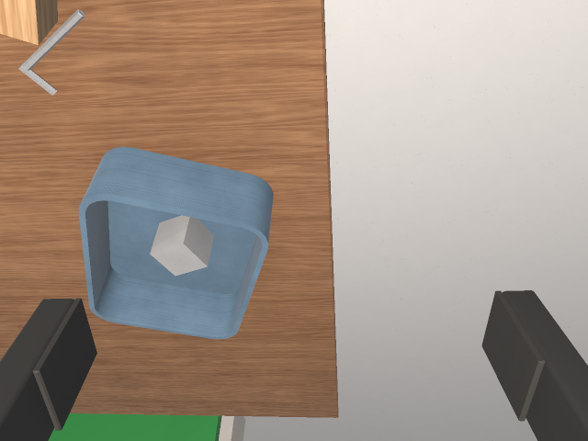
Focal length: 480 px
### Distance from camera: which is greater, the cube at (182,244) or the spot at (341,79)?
spot at (341,79)

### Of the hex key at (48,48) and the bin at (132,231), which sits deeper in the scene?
bin

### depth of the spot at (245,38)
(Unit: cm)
36.7

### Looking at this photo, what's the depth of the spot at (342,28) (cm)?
120.3

